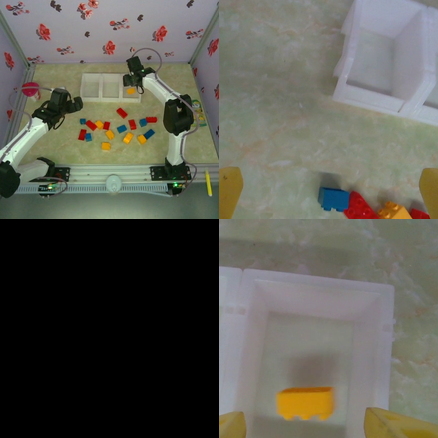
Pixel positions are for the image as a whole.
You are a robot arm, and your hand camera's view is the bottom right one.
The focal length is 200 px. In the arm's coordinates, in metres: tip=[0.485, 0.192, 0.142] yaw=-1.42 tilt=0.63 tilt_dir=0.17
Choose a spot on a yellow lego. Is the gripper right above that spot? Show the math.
Yellow lego: pixel (305, 403)
Going straight down, the gripper lands at: (305, 401)
Error right in the picture: about 0.000 m
Error up in the picture: about -0.001 m
Picture right, in the arm's axes = (cos(yaw), sin(yaw)) = (cos(-1.42), sin(-1.42)) = (0.150, -0.989)
Picture up, in the arm's axes = (-sin(yaw), cos(yaw)) = (0.989, 0.150)
Move = error right * picture right + error up * picture up = 0.000 * (0.150, -0.989) + (-0.001) * (0.989, 0.150) = (-0.001, 0.000) m
Goal = tip + move = (0.485, 0.192) + (-0.001, 0.000) = (0.484, 0.192) m
Distance to move = sqrt((-0.001)^2 + 0.000^2) = 0.001 m
Lined up (within 0.02 m)? 0.001 < 0.02, so yes
